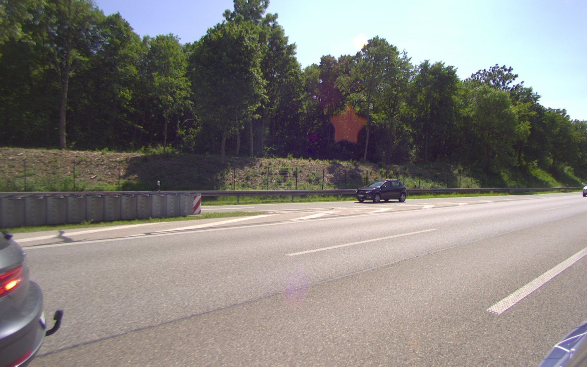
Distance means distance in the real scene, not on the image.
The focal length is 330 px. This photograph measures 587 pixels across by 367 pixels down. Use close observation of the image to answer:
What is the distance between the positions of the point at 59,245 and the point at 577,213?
803 inches

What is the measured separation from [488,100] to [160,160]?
146 ft

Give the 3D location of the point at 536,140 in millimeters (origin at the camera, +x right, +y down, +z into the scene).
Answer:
(45083, -7715, 61351)

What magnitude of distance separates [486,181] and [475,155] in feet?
41.8

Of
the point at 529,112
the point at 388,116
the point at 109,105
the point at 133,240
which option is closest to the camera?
the point at 133,240

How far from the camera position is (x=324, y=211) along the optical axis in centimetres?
1572

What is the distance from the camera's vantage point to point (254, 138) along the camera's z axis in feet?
138

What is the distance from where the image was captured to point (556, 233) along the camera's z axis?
30.8ft

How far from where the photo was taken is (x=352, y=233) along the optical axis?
914 centimetres

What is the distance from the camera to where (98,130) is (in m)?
39.5

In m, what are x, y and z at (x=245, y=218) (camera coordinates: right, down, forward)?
(-1.82, 1.28, 12.65)

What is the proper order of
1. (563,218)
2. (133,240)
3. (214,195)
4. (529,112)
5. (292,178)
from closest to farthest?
1. (133,240)
2. (563,218)
3. (214,195)
4. (292,178)
5. (529,112)

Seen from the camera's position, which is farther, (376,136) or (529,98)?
(529,98)

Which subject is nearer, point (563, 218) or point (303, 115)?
point (563, 218)

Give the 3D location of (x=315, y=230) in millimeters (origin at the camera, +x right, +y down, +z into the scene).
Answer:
(647, 1327, 9704)

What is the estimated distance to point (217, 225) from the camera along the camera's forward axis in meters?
10.8

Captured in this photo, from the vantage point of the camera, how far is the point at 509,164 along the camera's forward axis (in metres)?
56.7

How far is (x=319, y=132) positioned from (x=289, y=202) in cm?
3297

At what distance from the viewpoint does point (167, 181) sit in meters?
24.7

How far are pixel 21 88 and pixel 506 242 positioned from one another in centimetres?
4546

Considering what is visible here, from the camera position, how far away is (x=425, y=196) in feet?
97.7

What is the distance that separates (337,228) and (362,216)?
3.97 meters
